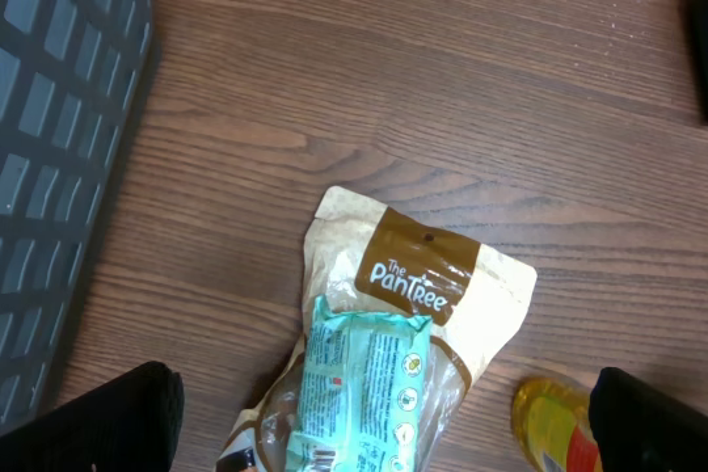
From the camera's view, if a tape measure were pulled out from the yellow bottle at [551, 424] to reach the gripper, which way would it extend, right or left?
left
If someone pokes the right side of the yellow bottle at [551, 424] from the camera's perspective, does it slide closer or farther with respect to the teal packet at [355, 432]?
closer
